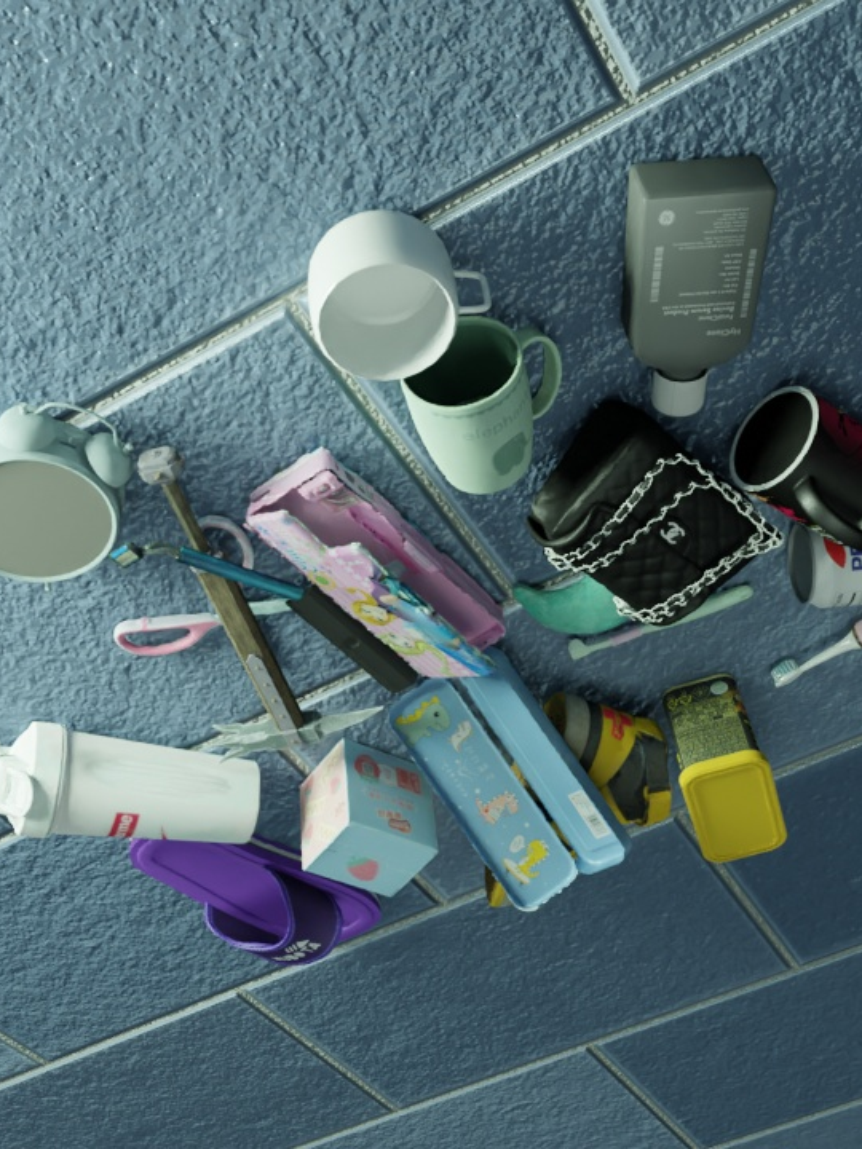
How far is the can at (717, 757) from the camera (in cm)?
125.3
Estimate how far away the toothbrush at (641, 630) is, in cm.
118.9
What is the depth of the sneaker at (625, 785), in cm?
128.9
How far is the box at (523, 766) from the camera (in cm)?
120.9
